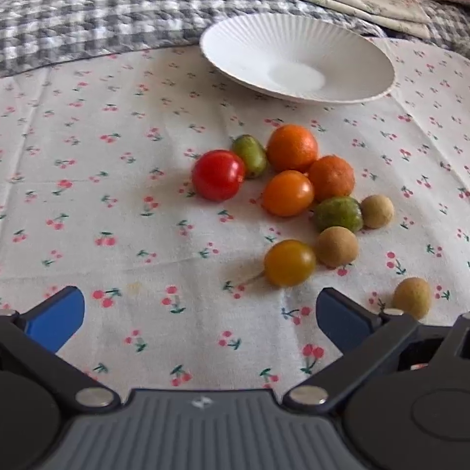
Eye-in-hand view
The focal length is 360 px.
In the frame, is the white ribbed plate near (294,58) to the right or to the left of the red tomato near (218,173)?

Right.

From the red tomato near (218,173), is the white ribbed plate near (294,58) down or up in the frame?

Up.

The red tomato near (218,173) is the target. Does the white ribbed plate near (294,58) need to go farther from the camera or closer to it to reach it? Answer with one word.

Closer.

